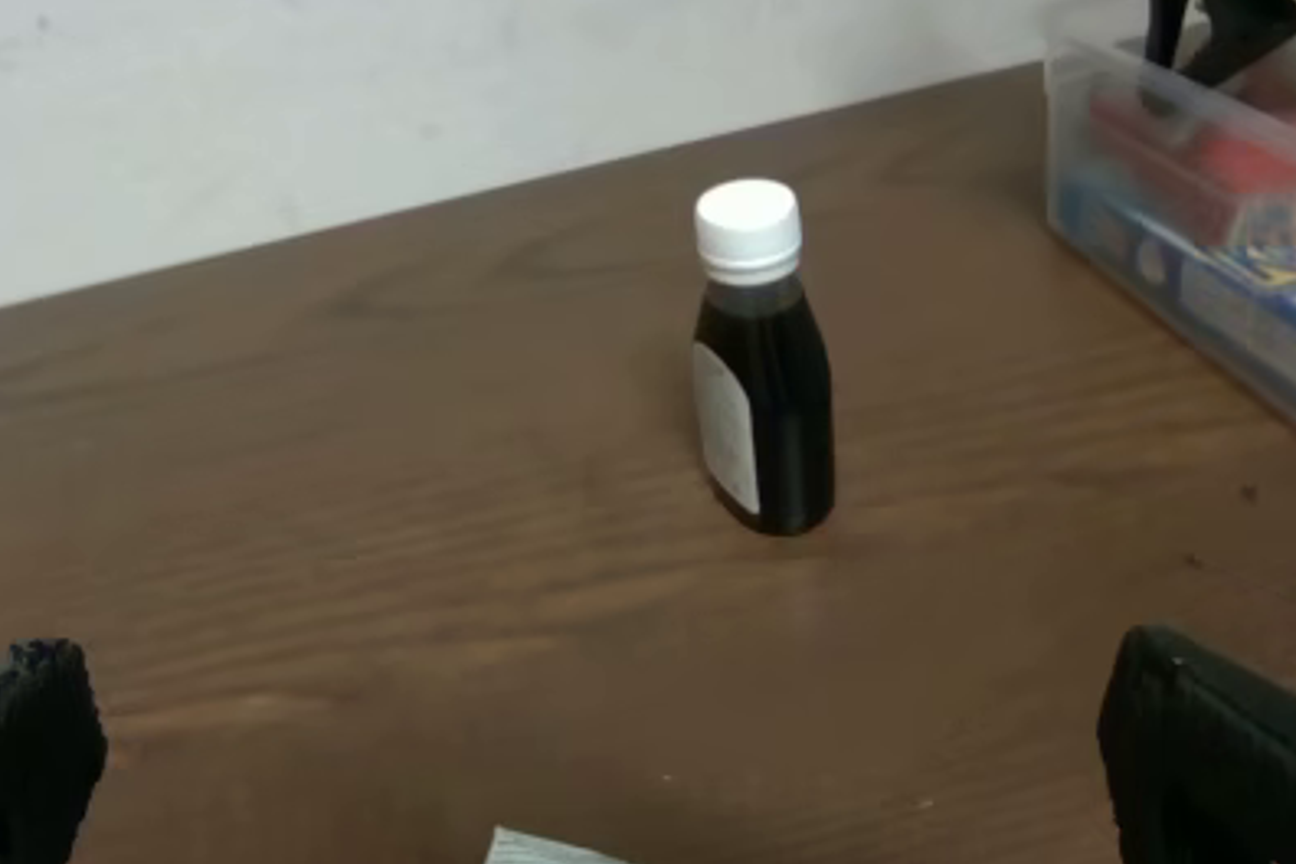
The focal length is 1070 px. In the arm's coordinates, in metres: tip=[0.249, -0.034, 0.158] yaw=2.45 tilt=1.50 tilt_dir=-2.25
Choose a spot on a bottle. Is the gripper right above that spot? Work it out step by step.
Bottle: at (757, 358)
Spot straight below the gripper: below the picture
Gap right in the picture ≈ 0.039 m
Gap up in the picture ≈ 0.199 m
Picture right, in the arm's axes = (cos(yaw), sin(yaw)) = (cos(2.45), sin(2.45)) = (-0.770, 0.638)
Picture up, in the arm's axes = (-sin(yaw), cos(yaw)) = (-0.638, -0.770)
Move = gap right × picture right + gap up × picture up = 0.039 × (-0.770, 0.638) + 0.199 × (-0.638, -0.770) = (-0.157, -0.128) m
Target = tip + move = (0.249, -0.034) + (-0.157, -0.128) = (0.092, -0.162) m
Length of the move = √((-0.157)² + (-0.128)²) = 0.203 m
Lined up (within 0.02 m)? 0.203 ≥ 0.02, so no
